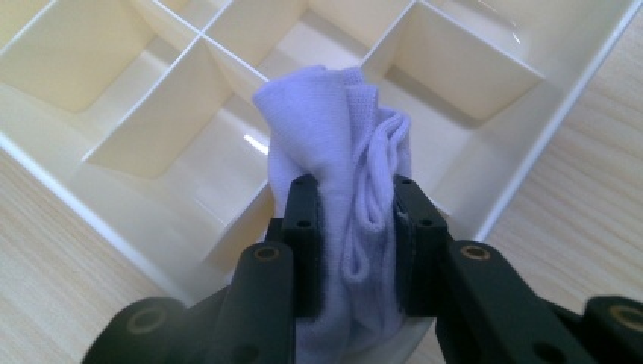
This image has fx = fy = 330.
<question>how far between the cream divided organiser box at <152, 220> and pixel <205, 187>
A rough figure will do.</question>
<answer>approx. 52 millimetres</answer>
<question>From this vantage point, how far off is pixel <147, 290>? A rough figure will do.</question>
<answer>approx. 156 millimetres</answer>
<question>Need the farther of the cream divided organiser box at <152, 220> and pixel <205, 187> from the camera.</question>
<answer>pixel <205, 187></answer>
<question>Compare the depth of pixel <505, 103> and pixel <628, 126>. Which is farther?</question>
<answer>pixel <628, 126></answer>
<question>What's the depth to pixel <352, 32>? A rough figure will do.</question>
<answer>approx. 174 millimetres</answer>
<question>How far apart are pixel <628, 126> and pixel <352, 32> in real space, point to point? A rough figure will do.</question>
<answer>approx. 154 millimetres</answer>
